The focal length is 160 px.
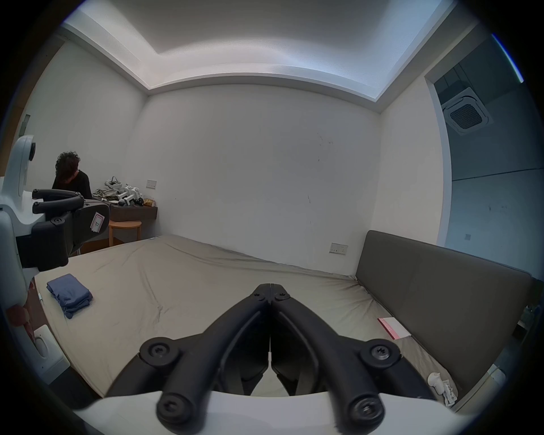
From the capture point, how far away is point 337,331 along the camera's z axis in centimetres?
61.6

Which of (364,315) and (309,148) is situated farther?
(309,148)

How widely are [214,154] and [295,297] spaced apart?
4.848ft

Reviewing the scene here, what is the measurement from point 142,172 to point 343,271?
8.679ft

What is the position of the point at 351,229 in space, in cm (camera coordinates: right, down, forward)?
(76.8, 11.1, 144.1)

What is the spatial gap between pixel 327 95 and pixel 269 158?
3.371 feet

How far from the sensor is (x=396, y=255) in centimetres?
88.3

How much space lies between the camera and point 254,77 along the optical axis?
1.317 meters

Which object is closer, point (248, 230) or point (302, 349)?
point (302, 349)

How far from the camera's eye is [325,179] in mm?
1439

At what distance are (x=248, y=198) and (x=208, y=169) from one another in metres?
0.533

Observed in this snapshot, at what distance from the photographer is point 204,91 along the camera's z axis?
58.31 inches

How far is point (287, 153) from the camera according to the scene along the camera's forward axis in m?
1.453

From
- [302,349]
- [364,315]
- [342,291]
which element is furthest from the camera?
[342,291]

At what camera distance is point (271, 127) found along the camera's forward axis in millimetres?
1452

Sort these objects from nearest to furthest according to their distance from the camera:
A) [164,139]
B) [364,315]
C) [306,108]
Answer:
[364,315]
[306,108]
[164,139]

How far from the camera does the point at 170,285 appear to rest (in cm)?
70.7

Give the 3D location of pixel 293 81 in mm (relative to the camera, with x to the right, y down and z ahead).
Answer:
(233, -1452, 1302)

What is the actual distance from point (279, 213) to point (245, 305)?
1.408 m

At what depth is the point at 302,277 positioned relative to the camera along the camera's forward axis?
1.259 m

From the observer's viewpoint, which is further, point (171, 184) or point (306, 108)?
point (171, 184)

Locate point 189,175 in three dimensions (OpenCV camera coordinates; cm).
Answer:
(-87.9, -45.1, 152.9)

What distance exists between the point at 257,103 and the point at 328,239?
1600mm
